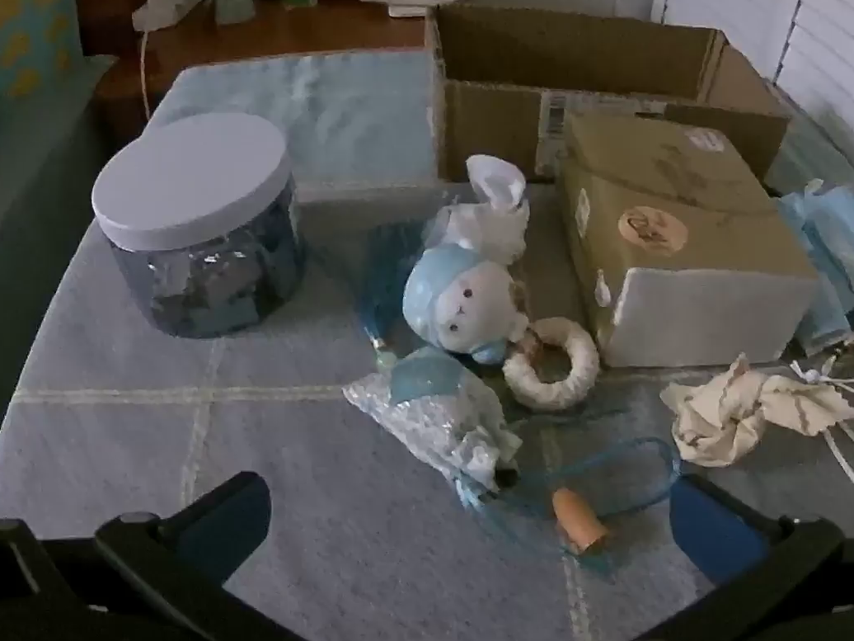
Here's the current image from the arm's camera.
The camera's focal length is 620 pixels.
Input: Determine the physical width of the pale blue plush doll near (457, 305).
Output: 5.3 cm
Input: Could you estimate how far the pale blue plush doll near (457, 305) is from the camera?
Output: 24.2 cm
